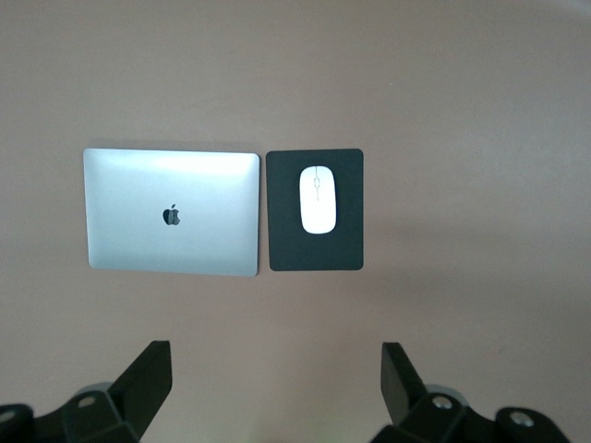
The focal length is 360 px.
What up/down adjustment of the end effector, in its own frame, centers it on the white mouse at (317, 179)? Measure in millimetres. Digits only. Count down as positive.
-100

In which direction and by how much should the end effector translate sideways to align with the white mouse at (317, 179)? Measure in millimetres. Digits only. Positive means right.
+40

The white mouse at (317, 179) — how far ahead of the fingertips along the approach axis? Measure in millimetres. Digits only.
436

